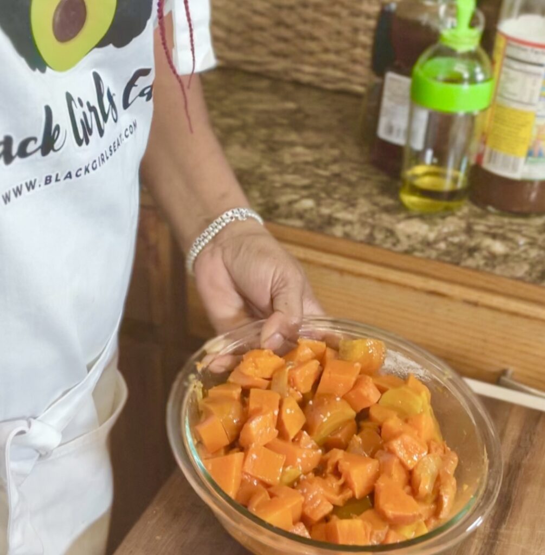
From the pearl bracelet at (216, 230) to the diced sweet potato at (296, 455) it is 22.3 centimeters.
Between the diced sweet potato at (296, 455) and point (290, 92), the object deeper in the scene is point (290, 92).
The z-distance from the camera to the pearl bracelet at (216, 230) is 87.7 centimeters.
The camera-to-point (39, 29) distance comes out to 66.4 centimeters.
